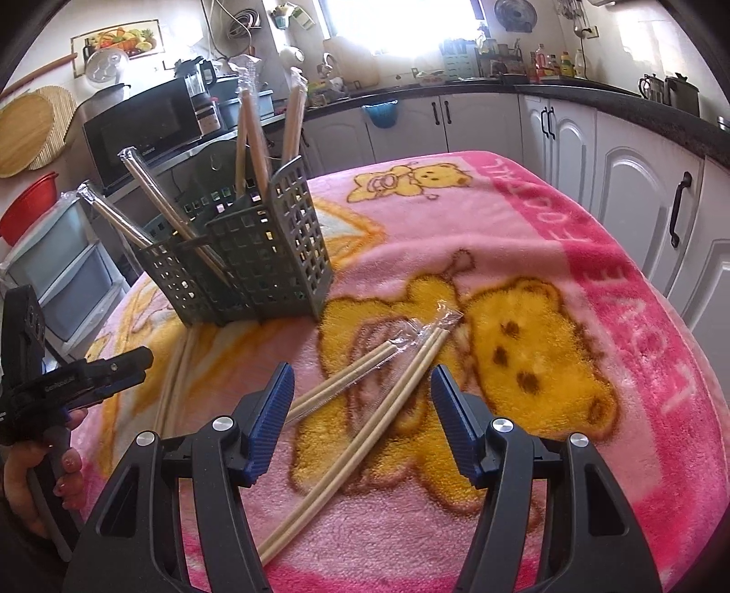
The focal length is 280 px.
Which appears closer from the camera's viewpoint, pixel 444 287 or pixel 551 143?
pixel 444 287

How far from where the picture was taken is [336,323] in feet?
0.735

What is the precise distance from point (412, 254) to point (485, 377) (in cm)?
14.4

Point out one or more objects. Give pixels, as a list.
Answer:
- microwave [142, 123]

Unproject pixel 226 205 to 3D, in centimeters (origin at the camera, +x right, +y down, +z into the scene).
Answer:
(-13.6, -9.5, 24.6)

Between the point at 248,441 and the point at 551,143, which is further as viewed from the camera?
the point at 551,143

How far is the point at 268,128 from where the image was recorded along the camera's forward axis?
1.384 m

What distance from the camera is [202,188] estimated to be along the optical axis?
236 mm

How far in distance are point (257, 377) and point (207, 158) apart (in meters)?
0.209

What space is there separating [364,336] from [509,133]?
1451mm

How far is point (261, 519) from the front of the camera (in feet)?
0.378

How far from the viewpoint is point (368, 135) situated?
133.2 cm

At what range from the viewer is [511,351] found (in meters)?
0.165

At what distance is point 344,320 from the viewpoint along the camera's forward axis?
0.735 ft

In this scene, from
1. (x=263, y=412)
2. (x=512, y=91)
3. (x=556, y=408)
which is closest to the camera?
(x=263, y=412)

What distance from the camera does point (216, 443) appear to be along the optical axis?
0.211ft

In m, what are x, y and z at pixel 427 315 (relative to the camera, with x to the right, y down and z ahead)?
(0.049, 0.012, 0.207)

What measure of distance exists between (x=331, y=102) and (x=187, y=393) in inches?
65.18
